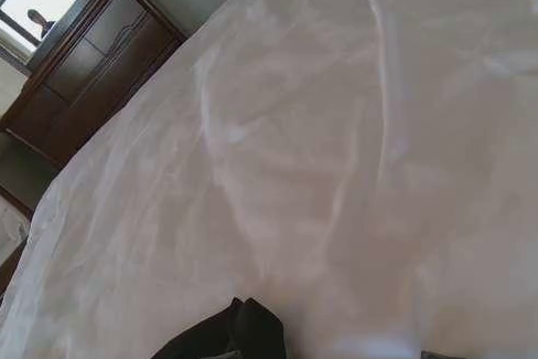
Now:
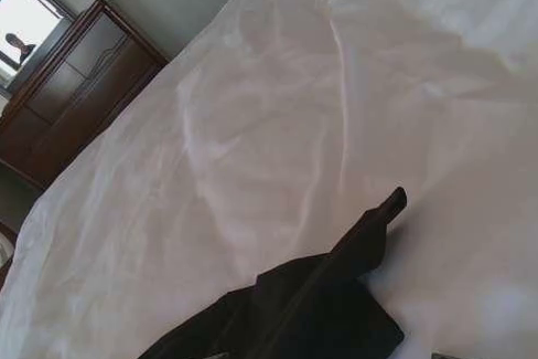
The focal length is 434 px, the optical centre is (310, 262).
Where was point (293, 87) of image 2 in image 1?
[323, 63]
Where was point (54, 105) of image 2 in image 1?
[73, 82]
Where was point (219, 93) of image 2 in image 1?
[240, 70]
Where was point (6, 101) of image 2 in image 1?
[25, 78]
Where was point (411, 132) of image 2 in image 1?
[467, 116]
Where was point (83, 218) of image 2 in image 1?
[95, 201]
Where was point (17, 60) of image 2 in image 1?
[38, 36]
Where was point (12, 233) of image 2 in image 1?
[30, 213]
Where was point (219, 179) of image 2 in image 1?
[238, 165]
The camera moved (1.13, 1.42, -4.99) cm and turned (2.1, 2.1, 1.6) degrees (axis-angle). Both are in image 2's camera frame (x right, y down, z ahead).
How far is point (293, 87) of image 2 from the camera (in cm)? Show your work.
In image 1: (323, 63)
Lens distortion: small
Corrected for the turn = (323, 63) rotated by (-2.1, -2.1, -1.6) degrees = (302, 82)
Disparity in x = 302 - 293 = 9 px, too small to triangulate
Depth ~ 51.8 cm
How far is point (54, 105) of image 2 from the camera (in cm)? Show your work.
In image 1: (73, 82)
Lens distortion: small
Corrected for the turn = (73, 82) rotated by (-2.1, -2.1, -1.6) degrees = (51, 104)
Disparity in x = 51 - 54 = -3 px, too small to triangulate
Depth ~ 249.4 cm
